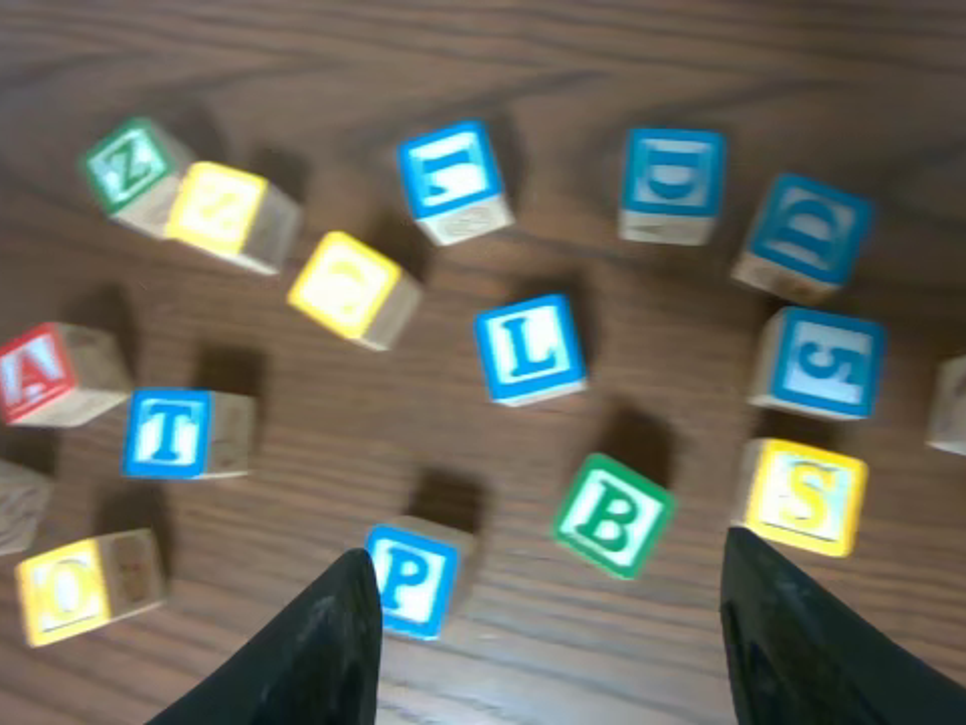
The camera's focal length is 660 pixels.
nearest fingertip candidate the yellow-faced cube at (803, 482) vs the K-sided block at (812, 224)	the yellow-faced cube
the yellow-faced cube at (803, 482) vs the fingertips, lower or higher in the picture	higher
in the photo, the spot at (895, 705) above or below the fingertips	below
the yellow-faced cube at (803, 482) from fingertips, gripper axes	right 8.2 cm; down 4.5 cm; forward 9.3 cm
